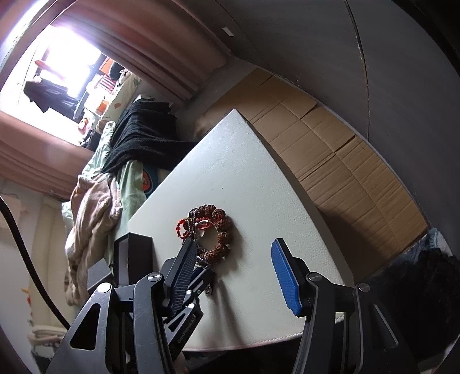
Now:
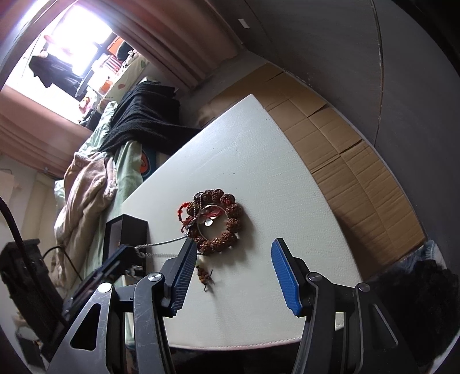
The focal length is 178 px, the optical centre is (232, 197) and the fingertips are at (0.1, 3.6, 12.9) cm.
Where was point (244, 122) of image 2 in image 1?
[229, 137]
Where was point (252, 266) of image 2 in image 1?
[243, 273]
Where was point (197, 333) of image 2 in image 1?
[202, 335]
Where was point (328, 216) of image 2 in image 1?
[307, 222]
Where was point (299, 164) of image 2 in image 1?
[279, 174]
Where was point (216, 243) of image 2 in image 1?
[210, 255]
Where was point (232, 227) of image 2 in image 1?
[222, 240]
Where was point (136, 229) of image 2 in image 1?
[142, 246]
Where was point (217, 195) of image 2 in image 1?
[210, 210]
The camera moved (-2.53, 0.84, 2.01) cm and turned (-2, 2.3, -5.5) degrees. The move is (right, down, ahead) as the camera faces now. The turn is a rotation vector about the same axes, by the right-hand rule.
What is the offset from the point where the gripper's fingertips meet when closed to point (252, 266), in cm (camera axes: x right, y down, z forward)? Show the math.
Match in image 1: (243, 273)
Lens distortion: small
Without the rotation = (243, 273) rotated by (2, -2.3, 5.5) degrees = (229, 266)
Shift in x = 229 - 252 = -23 px
Pixels from centre = 229 - 232 = -3 px
Depth = (focal length * move right - pixels from centre * move ahead) / shift = (178 * (-2.53) - (-3) * 2.01) / (-23) = (-450.34 - (-6.03)) / (-23) = -444.31 / (-23) = 19.3 cm
Right of the camera ~ 2.3 cm
Down from the camera ~ 7.9 cm
Offset = (right, down, depth) - fingertips = (2.3, 7.9, 19.3) - (0.1, 3.6, 12.9) = (2.2, 4.3, 6.4) cm
Would closing now pinch that exact spot? no
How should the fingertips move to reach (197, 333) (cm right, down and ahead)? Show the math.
Match in image 1: (202, 335)
Lens distortion: too large to triangulate
Depth by eye ~ 19.0 cm
Right of the camera ~ -4.8 cm
Down from the camera ~ 18.9 cm
Offset = (right, down, depth) - fingertips = (-4.8, 18.9, 19.0) - (0.1, 3.6, 12.9) = (-4.9, 15.3, 6.1) cm
Would closing now pinch that exact spot? no
